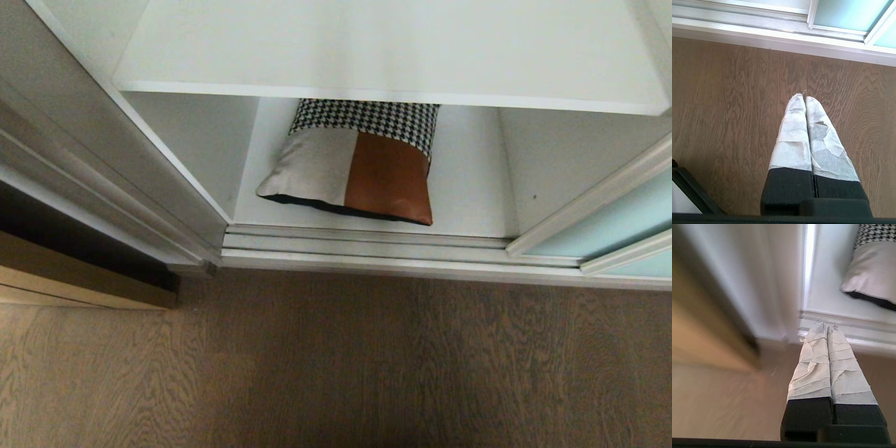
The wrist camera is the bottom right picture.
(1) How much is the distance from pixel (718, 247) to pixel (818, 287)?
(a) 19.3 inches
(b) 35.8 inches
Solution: a
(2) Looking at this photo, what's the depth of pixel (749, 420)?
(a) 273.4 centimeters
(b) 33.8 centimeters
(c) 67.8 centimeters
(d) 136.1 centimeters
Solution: c
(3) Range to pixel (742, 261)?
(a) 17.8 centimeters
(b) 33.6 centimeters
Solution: b
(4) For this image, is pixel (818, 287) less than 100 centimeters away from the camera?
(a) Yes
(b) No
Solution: a
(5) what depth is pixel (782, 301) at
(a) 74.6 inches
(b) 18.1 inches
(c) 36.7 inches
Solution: b
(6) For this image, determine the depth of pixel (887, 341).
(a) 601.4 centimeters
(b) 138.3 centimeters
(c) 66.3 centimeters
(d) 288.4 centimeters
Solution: c
